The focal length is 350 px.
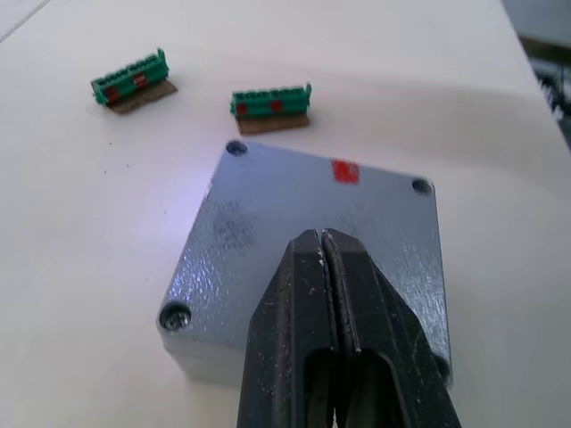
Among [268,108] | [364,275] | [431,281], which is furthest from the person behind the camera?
[268,108]

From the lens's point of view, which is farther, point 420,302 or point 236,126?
point 236,126

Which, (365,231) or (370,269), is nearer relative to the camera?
(370,269)

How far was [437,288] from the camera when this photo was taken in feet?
0.318

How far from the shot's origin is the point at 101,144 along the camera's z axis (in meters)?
0.179

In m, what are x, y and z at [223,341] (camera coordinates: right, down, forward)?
(-0.014, 0.030, 0.082)

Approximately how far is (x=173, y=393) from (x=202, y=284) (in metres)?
0.050

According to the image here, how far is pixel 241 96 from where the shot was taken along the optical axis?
0.190 metres

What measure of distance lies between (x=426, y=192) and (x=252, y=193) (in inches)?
2.33

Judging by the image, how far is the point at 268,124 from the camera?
19.7cm

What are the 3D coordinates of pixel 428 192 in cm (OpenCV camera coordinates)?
(4.9, -0.7, 12.0)

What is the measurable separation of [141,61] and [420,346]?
202mm

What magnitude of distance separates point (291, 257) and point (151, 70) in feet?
0.531

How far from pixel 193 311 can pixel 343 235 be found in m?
0.045

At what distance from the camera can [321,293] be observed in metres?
0.071

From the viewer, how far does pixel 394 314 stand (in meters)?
0.065

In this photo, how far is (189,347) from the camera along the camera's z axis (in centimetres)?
8.8

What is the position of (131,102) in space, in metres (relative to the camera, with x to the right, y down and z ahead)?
(-0.086, -0.061, 0.196)

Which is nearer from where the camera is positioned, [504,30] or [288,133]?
[288,133]

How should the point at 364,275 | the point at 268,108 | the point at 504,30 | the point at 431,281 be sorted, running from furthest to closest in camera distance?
the point at 504,30 > the point at 268,108 > the point at 431,281 > the point at 364,275

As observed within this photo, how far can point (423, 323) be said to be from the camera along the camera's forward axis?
0.287ft

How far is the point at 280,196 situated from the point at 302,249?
2.5 cm

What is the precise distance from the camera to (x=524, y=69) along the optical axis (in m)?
0.267
